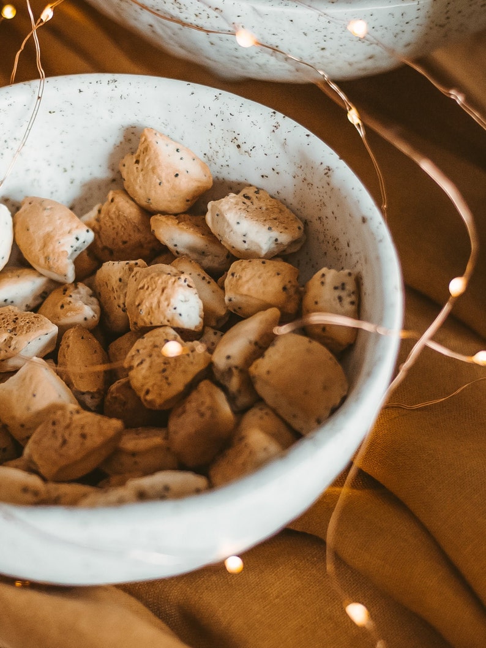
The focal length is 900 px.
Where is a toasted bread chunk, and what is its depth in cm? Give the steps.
Location: (297, 383)
Edge pixels: (269, 346), (328, 416)
Apparent size = √((328 - 269)² + (416 - 346)²) = 92 px
Real size ≈ 2.3 cm
Depth = focal length · real size / apparent size = 900 · 2.3 / 92 = 22.5 cm
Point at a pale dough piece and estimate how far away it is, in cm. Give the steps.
Location: (150, 489)
Edge pixels: (78, 503), (207, 479)
Apparent size = √((207 - 78)² + (503 - 479)²) = 131 px
Real size ≈ 3.0 cm
Depth = focal length · real size / apparent size = 900 · 3.0 / 131 = 20.6 cm
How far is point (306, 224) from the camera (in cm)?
27.2
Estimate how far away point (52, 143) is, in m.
0.29
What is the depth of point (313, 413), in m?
0.22
